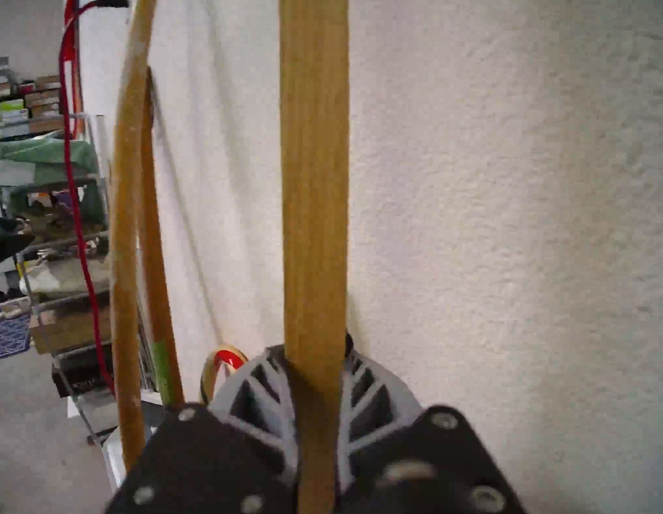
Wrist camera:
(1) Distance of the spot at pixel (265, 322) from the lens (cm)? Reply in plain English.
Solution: From the lens, the spot at pixel (265, 322) is about 32.8 centimetres away.
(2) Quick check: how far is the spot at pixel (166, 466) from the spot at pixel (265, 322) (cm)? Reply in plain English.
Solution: distance from the spot at pixel (166, 466) to the spot at pixel (265, 322) is roughly 27.3 centimetres
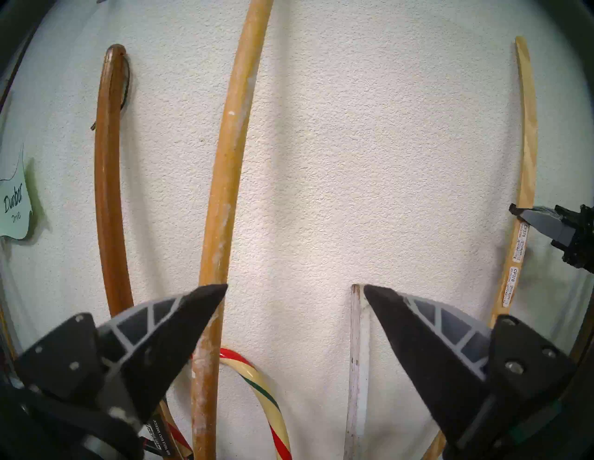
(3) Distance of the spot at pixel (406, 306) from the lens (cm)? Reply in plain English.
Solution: From the lens, the spot at pixel (406, 306) is about 8.3 centimetres away.
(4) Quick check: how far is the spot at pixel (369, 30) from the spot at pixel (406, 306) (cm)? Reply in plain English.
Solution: distance from the spot at pixel (369, 30) to the spot at pixel (406, 306) is roughly 32.9 centimetres
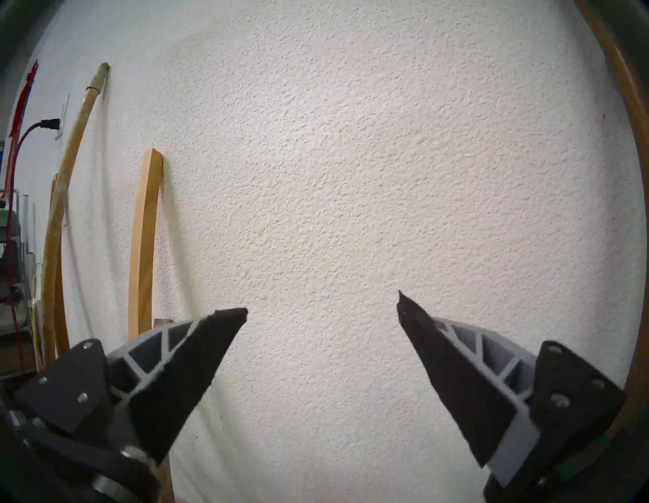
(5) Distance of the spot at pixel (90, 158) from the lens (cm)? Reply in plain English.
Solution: From the lens, the spot at pixel (90, 158) is about 39.0 centimetres away.
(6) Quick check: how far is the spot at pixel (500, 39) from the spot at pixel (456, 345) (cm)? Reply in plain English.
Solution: distance from the spot at pixel (500, 39) to the spot at pixel (456, 345) is roughly 25.1 centimetres
